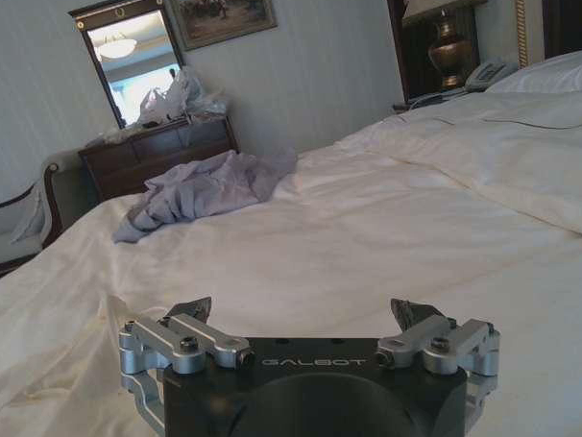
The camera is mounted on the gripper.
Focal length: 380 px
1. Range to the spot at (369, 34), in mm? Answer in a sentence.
Measured from the camera, the spot at (369, 34) is 3207 millimeters away.
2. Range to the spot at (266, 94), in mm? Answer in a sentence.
Measured from the camera, the spot at (266, 94) is 3247 millimeters away.
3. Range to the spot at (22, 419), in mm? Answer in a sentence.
Measured from the camera, the spot at (22, 419) is 350 millimeters away.
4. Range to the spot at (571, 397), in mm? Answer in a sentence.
Measured from the camera, the spot at (571, 397) is 244 millimeters away.
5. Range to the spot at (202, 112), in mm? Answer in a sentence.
Measured from the camera, the spot at (202, 112) is 2774 millimeters away.
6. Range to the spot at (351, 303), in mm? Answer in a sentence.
Measured from the camera, the spot at (351, 303) is 412 millimeters away.
